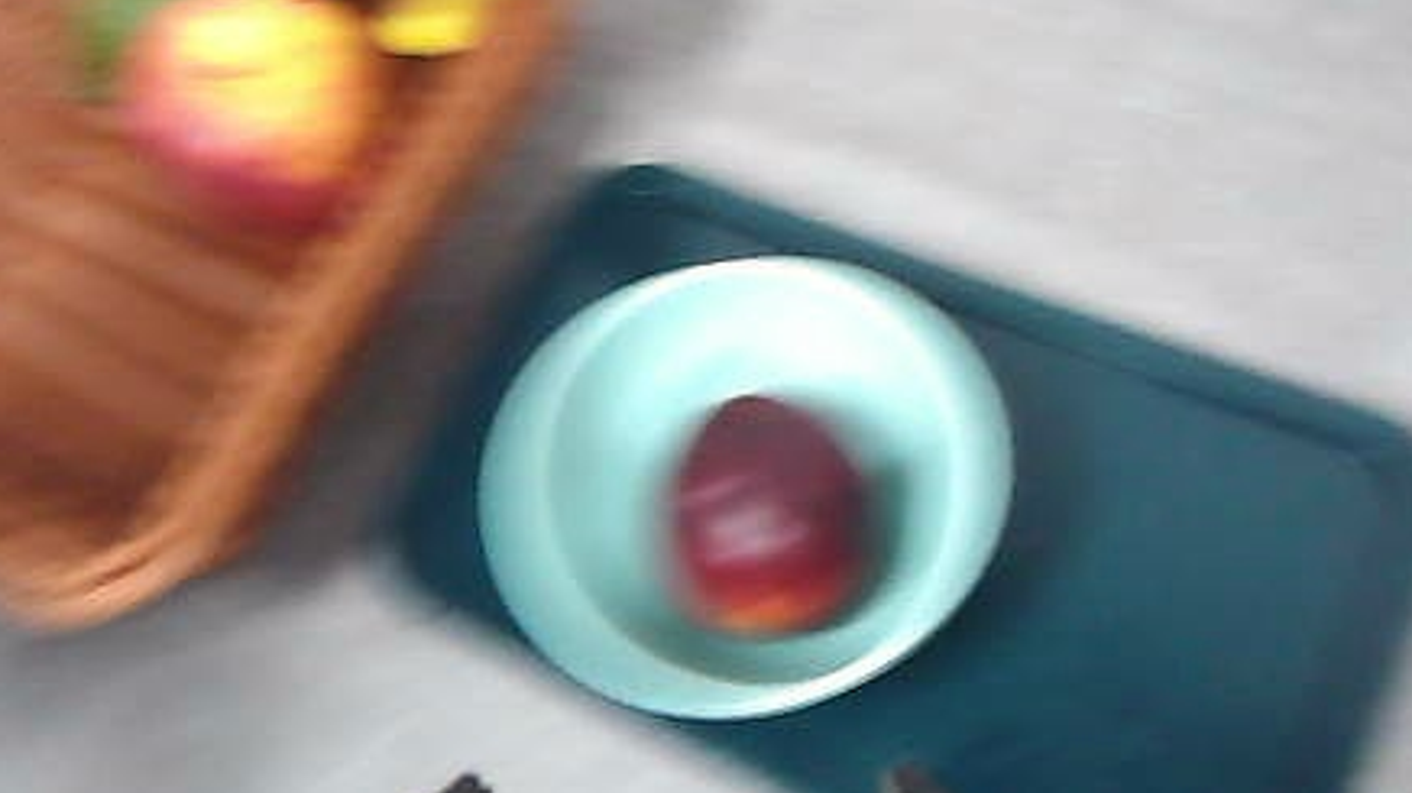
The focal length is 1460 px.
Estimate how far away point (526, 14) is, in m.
0.426
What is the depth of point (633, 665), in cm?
35.6
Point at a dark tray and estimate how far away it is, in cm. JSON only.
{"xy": [1173, 674], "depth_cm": 37.3}
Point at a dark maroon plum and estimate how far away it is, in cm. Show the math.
Location: (769, 513)
Opposite edges: (769, 399), (769, 632)
Apparent size = 632 − 399 = 233 px
Real size ≈ 5.8 cm
Distance from the camera = focal length × real size ÷ apparent size = 1460 × 5.8 ÷ 233 = 36.3 cm
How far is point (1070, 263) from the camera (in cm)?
42.8
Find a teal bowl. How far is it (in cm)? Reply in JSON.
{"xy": [594, 461], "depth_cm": 39.0}
